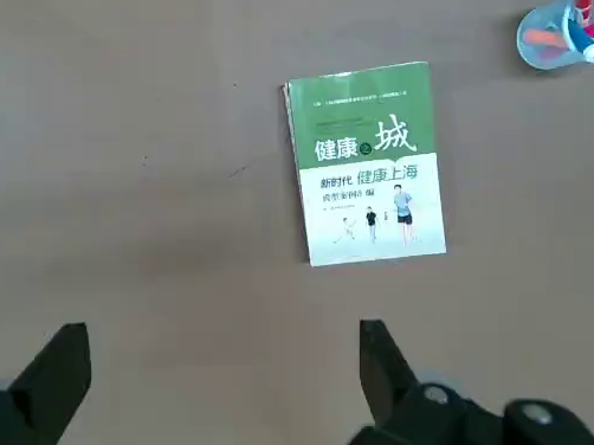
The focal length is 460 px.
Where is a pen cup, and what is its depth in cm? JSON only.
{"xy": [574, 23], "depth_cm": 52.5}
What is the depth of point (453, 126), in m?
0.607
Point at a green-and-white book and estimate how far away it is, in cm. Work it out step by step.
Location: (367, 162)
Edge pixels: (355, 71), (374, 259)
Span in pixels = sqrt((374 - 355)^2 + (259 - 71)^2) = 189 px
True span: about 24.0 cm
Distance from the camera = focal length * true span / span in pixels = 460 * 24.0 / 189 = 58.4 cm
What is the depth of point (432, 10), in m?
0.595
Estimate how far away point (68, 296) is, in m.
0.646
